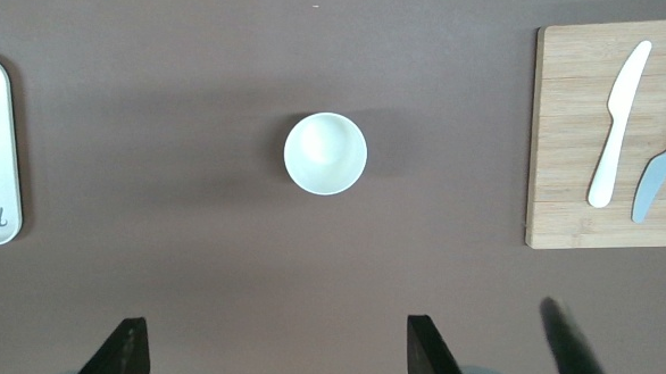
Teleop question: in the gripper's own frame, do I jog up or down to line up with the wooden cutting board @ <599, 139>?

up

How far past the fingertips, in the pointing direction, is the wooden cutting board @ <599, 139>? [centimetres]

29.7 cm

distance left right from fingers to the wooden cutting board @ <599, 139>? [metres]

right by 0.321 m

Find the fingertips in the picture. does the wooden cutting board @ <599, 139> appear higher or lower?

higher

